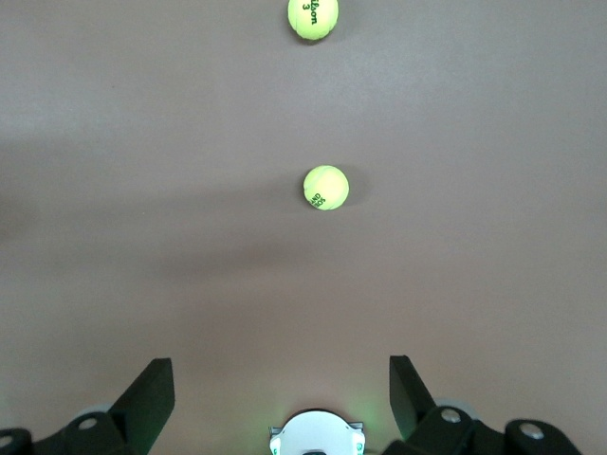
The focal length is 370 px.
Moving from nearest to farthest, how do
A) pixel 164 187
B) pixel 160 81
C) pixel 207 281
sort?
pixel 160 81 < pixel 164 187 < pixel 207 281

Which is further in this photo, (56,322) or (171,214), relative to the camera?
(56,322)

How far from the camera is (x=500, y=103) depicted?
55.2cm

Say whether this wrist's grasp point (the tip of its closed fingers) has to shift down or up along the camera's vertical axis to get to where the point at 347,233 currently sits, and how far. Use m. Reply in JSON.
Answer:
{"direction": "up", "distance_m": 0.052}

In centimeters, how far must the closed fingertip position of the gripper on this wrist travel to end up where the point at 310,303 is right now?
49.3

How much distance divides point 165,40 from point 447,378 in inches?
29.53

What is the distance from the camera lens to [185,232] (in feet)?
2.038

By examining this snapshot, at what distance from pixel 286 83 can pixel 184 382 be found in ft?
1.889

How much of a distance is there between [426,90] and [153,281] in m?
0.551

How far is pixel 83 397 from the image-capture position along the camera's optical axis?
0.721 m

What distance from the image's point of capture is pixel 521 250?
61.4 centimetres

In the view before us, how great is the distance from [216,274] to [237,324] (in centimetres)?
10.3

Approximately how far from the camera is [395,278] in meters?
0.634

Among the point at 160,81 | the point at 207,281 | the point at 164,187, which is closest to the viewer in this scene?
the point at 160,81

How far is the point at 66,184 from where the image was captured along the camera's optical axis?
1.979 feet

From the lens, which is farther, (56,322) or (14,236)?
(56,322)

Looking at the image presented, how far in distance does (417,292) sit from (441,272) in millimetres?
53

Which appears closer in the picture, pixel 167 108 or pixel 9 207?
pixel 167 108

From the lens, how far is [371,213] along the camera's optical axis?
60.5 centimetres

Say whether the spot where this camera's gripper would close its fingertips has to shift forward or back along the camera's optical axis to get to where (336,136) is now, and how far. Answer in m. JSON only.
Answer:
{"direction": "forward", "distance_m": 0.409}

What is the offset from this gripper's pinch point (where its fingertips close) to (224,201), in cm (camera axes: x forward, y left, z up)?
(44.1, 12.3, 10.5)

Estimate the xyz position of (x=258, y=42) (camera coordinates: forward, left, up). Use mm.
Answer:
(538, 70, 276)

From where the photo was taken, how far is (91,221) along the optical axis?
0.620 metres

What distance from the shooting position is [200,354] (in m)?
0.686

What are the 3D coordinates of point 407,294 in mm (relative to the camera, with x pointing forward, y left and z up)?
(642, -178, -114)

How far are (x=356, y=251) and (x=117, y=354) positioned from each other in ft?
1.610

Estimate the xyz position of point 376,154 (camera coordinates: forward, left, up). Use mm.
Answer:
(578, -111, 117)
